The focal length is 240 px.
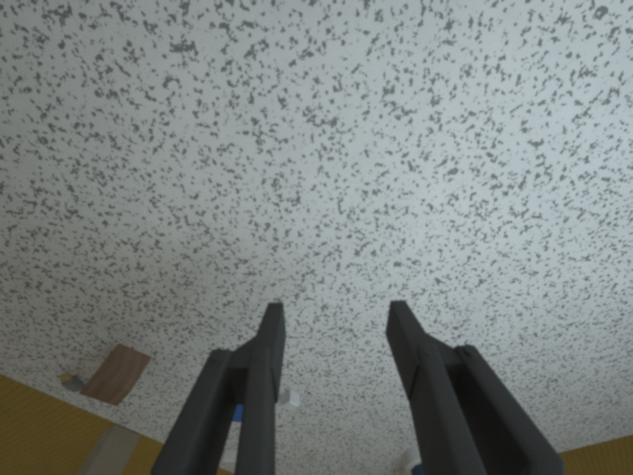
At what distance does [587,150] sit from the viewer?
175mm

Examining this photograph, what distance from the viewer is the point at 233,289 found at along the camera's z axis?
0.23 metres

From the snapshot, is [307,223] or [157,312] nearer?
[307,223]

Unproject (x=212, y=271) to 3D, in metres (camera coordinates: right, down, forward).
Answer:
(-0.095, 0.031, 0.221)

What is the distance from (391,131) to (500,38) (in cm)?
7.6

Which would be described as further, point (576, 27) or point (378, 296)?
point (378, 296)

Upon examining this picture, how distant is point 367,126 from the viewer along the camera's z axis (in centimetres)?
16.4

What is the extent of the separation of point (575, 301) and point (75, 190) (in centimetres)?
46.4

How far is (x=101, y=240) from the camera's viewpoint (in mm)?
203

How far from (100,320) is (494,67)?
1.295ft

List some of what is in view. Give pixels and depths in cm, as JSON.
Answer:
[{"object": "cube", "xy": [290, 400], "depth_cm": 30.5}, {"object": "block", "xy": [116, 375], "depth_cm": 24.7}, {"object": "plug", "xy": [71, 382], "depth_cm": 28.7}]

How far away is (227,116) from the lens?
15.9 cm

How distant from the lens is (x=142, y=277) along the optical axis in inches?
8.79

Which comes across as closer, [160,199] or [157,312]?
[160,199]

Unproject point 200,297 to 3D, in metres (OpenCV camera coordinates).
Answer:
(-0.114, 0.058, 0.237)

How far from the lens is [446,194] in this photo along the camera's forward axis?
0.621ft

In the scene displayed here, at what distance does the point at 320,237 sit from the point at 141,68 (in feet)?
0.53

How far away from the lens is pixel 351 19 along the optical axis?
0.448 feet
